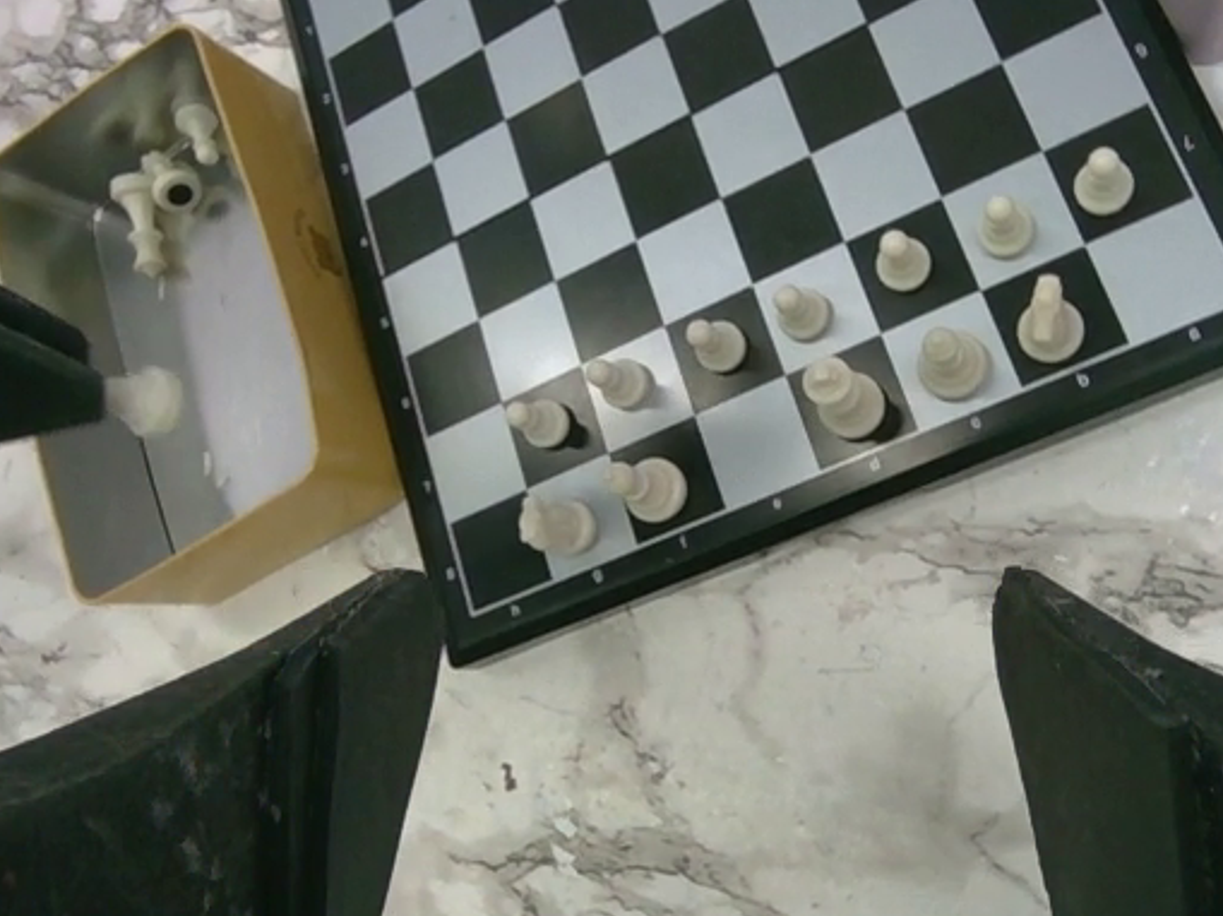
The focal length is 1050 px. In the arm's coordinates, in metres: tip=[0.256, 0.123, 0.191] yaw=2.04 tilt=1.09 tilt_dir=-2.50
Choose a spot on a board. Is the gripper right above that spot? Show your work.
Board: pixel (669, 78)
Going straight down, the gripper lands at: (925, 626)
Error right in the picture ≈ -0.073 m
Error up in the picture ≈ 0.181 m
Picture right, in the arm's axes = (cos(yaw), sin(yaw)) = (cos(2.04), sin(2.04)) = (-0.452, 0.892)
Picture up, in the arm's axes = (-sin(yaw), cos(yaw)) = (-0.892, -0.452)
Move = error right × picture right + error up × picture up = -0.073 × (-0.452, 0.892) + 0.181 × (-0.892, -0.452) = (-0.128, -0.147) m
Goal = tip + move = (0.256, 0.123) + (-0.128, -0.147) = (0.128, -0.024) m
Distance to move = √((-0.128)² + (-0.147)²) = 0.195 m
Lined up (within 0.02 m)? 0.195 ≥ 0.02, so no
